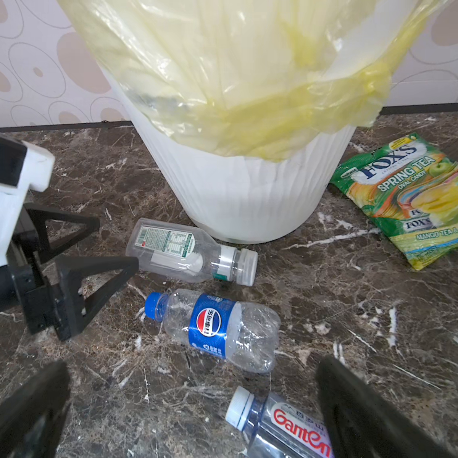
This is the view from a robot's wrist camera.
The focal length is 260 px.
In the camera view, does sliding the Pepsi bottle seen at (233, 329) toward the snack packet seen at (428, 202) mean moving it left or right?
right

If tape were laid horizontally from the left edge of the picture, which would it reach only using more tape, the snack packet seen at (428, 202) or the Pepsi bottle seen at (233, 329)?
the snack packet

